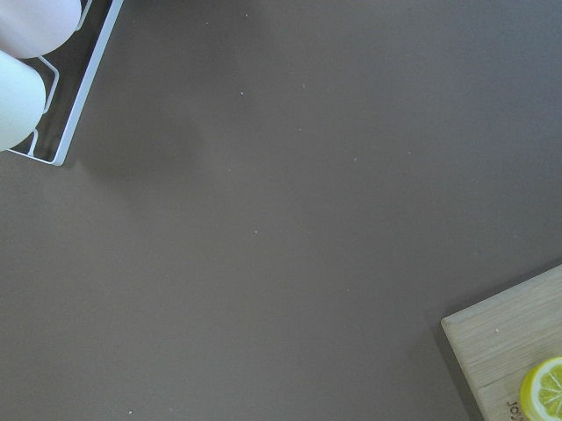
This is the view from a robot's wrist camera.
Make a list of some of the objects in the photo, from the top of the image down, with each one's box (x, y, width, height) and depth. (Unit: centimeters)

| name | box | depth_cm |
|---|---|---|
| white cup | [0, 0, 82, 58] | 29.9 |
| white dish rack | [10, 0, 114, 166] | 38.9 |
| white cup | [0, 51, 46, 100] | 29.8 |
| wooden cutting board | [442, 266, 120, 155] | 36.5 |
| yellow lemon half | [520, 357, 42, 64] | 34.4 |

